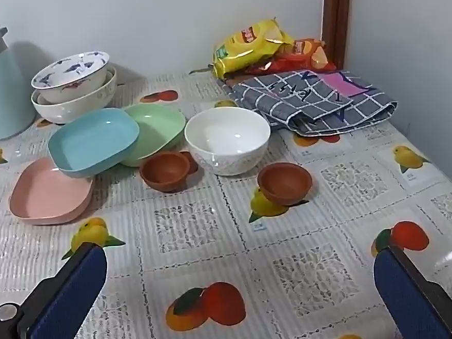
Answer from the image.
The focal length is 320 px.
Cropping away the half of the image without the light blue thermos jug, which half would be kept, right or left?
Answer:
Left.
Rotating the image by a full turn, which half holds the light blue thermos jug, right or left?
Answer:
Left.
